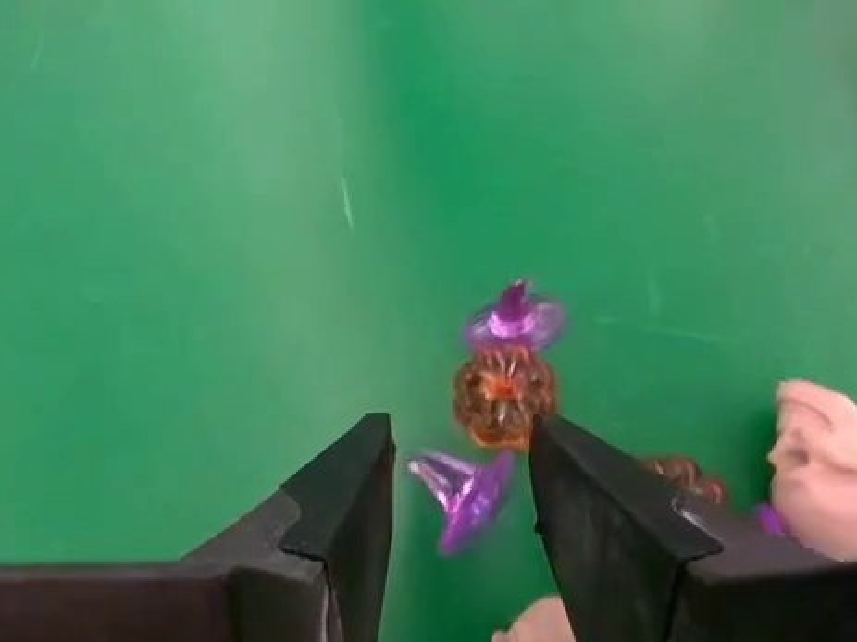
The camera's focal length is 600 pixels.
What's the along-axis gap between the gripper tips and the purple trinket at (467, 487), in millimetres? 15 mm
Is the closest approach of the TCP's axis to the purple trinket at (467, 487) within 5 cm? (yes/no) Yes
